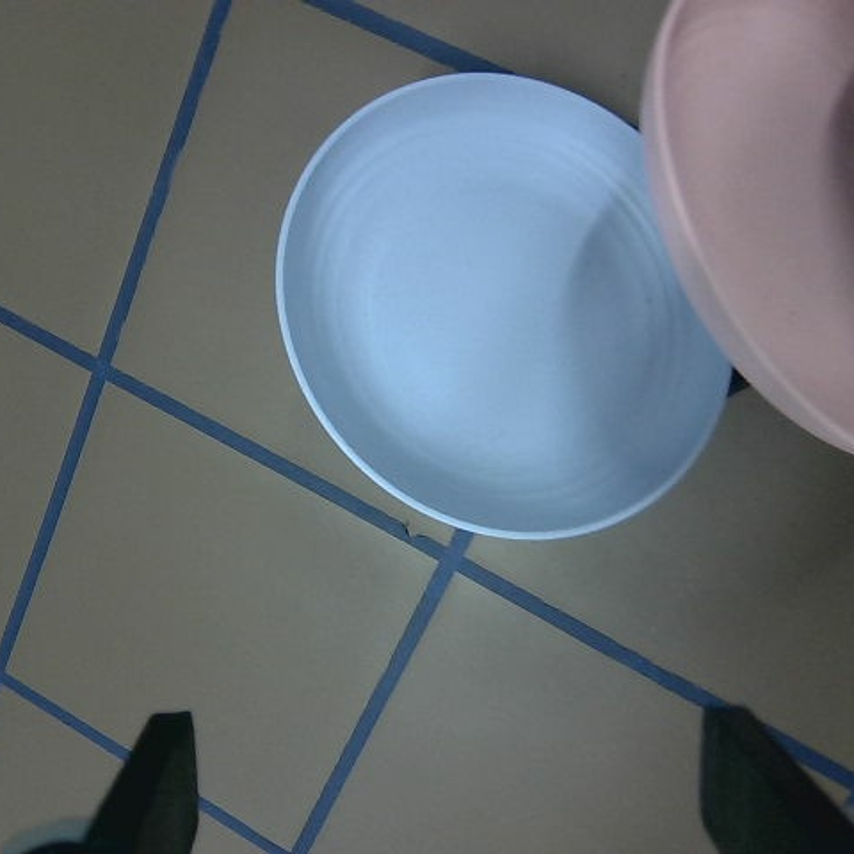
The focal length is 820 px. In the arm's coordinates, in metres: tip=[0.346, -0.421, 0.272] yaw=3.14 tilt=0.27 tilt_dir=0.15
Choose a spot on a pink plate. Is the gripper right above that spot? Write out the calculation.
Pink plate: at (794, 114)
Spot straight below the gripper: (534, 498)
Offset right in the picture ≈ 0.095 m
Offset up in the picture ≈ 0.149 m
Picture right, in the arm's axes = (cos(yaw), sin(yaw)) = (cos(3.14), sin(3.14)) = (-1.000, 0.002)
Picture up, in the arm's axes = (-sin(yaw), cos(yaw)) = (-0.002, -1.000)
Move = offset right × picture right + offset up × picture up = 0.095 × (-1.000, 0.002) + 0.149 × (-0.002, -1.000) = (-0.095, -0.149) m
New position = tip + move = (0.346, -0.421) + (-0.095, -0.149) = (0.251, -0.570) m
Distance to move = √((-0.095)² + (-0.149)²) = 0.177 m
Lined up (within 0.02 m)? 0.177 ≥ 0.02, so no
